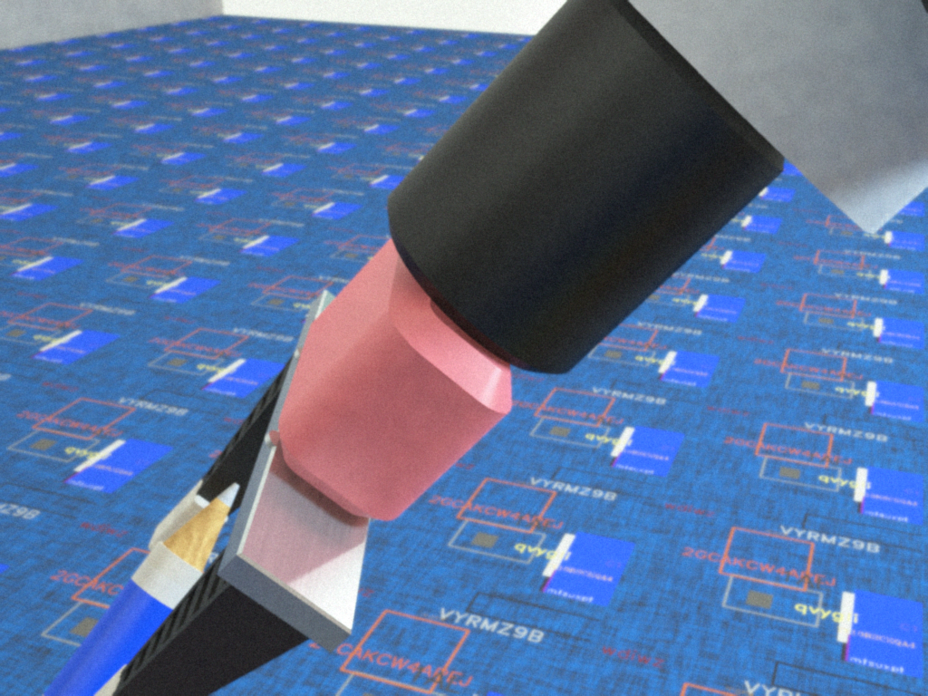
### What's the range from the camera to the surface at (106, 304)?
Estimated at 1.51 meters.

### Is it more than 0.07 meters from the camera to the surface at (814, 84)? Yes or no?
Yes

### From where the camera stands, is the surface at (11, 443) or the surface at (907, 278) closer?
I'd say the surface at (11, 443).

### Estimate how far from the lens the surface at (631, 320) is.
I'd say 1.50 meters.

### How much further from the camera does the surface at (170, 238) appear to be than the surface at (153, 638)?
1.59 meters.

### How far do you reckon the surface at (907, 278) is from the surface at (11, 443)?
1.25 meters

